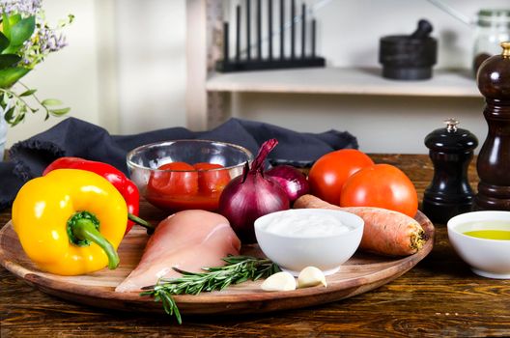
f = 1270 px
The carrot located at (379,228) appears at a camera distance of 104.8 cm.
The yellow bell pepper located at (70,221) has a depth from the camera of 102.1 cm.
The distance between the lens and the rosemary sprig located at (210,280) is 98.1 cm.
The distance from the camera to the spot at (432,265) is 108.5 cm.
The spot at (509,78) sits 109.2 cm from the camera.
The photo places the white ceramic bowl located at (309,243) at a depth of 98.9 cm.
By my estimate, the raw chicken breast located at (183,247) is 102.5 cm from the camera.
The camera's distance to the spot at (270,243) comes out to 100.0 cm.
